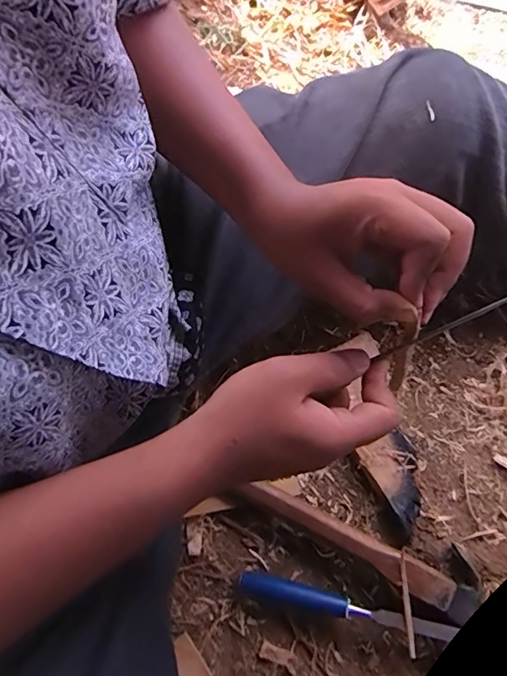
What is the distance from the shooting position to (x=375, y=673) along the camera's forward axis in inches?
18.88

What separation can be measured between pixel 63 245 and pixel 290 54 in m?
0.716

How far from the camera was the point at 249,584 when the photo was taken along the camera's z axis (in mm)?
489

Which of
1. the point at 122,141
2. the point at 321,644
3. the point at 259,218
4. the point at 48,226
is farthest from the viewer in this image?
the point at 321,644

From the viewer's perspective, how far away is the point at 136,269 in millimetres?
285

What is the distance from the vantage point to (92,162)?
257 mm

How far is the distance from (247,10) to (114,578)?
0.873m

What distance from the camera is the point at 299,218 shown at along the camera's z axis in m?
0.295

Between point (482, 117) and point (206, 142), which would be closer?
point (206, 142)

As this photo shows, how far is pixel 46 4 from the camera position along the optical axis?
7.64 inches

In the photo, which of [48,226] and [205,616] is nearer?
[48,226]

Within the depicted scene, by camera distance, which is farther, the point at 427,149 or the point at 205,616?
the point at 205,616

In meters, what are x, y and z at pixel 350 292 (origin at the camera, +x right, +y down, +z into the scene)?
(0.059, -0.028, 0.289)

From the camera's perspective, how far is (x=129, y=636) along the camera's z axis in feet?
0.994

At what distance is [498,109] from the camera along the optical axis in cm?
44.4

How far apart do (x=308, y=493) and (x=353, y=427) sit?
0.861ft

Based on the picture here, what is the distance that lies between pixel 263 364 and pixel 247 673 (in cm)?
37.4

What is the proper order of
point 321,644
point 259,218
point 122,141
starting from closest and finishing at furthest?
point 122,141 → point 259,218 → point 321,644

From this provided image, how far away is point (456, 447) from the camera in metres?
0.539

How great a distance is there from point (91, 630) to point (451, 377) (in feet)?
1.493

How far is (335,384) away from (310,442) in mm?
45

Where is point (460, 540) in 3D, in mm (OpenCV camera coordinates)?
(220, 215, 503)

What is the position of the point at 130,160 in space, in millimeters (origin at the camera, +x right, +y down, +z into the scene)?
(-73, -105, 281)
